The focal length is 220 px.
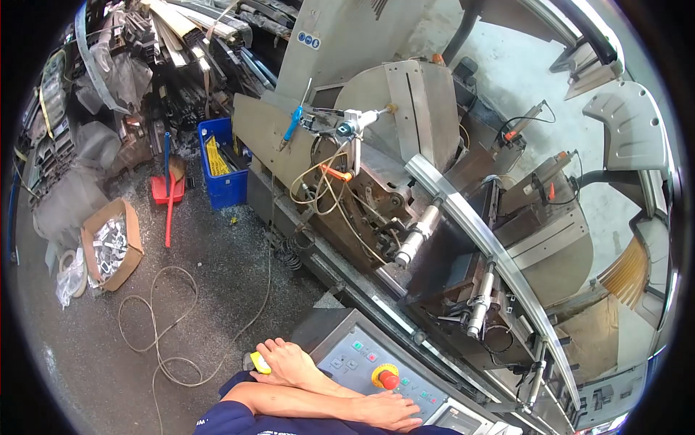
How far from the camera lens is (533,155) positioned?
1825mm

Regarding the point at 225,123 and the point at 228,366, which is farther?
the point at 225,123

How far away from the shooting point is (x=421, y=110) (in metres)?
0.650

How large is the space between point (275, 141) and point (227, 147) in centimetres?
108.0

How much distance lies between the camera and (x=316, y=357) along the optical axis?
1.337 ft

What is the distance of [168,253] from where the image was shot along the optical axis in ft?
3.829

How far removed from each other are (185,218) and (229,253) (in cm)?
46.8

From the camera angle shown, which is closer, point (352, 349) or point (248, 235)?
point (352, 349)

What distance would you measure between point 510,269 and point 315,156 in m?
0.843

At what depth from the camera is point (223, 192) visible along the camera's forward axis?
1.394 meters

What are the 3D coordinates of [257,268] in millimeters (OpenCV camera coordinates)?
(-613, 320, 1432)

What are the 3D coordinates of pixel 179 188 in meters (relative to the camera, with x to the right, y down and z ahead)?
(-1.317, -0.267, 1.381)

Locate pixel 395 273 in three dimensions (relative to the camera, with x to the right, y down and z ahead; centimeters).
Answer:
(29.5, 30.7, 128.1)

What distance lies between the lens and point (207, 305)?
3.760ft

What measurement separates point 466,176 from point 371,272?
59.1 centimetres

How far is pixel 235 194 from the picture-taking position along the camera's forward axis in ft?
4.833

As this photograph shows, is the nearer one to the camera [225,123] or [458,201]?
[458,201]

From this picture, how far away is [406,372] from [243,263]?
1292mm

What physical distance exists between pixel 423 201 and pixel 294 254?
2.421ft

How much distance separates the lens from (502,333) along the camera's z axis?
0.617m

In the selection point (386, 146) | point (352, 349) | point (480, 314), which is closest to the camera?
point (352, 349)

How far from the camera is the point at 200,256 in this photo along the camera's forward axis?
1.278 m

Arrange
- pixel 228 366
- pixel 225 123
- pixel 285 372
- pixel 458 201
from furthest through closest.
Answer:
pixel 225 123 → pixel 228 366 → pixel 458 201 → pixel 285 372
